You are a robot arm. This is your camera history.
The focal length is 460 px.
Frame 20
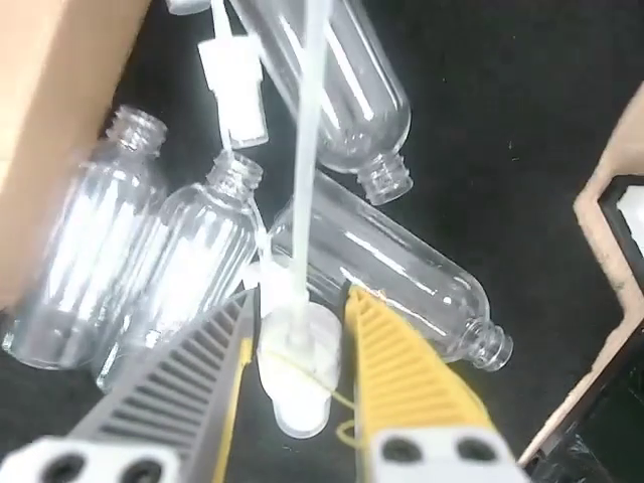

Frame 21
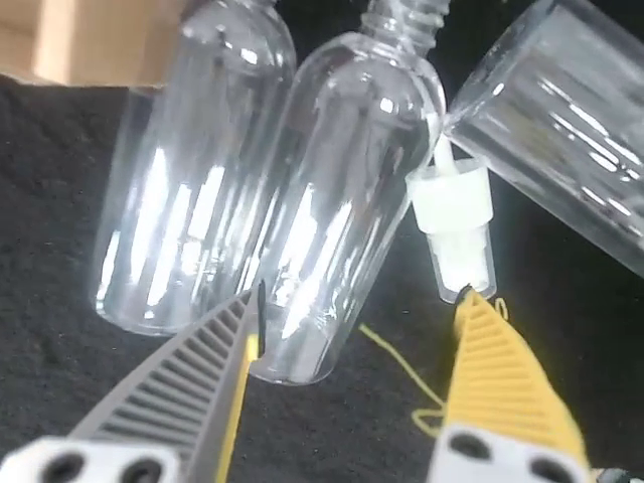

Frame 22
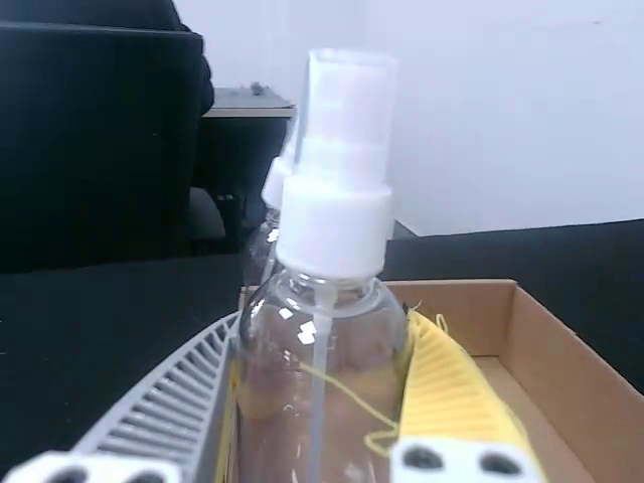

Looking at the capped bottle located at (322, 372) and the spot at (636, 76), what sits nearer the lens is the capped bottle located at (322, 372).
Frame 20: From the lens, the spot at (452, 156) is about 202 mm away.
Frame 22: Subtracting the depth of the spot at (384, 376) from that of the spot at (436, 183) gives 1049 mm.
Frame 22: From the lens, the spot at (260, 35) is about 1605 mm away.
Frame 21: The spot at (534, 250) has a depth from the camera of 154 mm.
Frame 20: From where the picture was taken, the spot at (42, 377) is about 248 mm away.
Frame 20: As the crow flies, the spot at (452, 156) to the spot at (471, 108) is 21 mm.
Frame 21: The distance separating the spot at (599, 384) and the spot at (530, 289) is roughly 44 mm.
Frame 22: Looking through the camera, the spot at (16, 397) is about 245 mm away.
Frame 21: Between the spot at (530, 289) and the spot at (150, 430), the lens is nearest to the spot at (150, 430).
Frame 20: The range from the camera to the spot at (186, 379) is 94 mm.
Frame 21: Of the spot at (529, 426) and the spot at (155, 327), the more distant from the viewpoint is the spot at (155, 327).
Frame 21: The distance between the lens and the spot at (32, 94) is 178 mm.
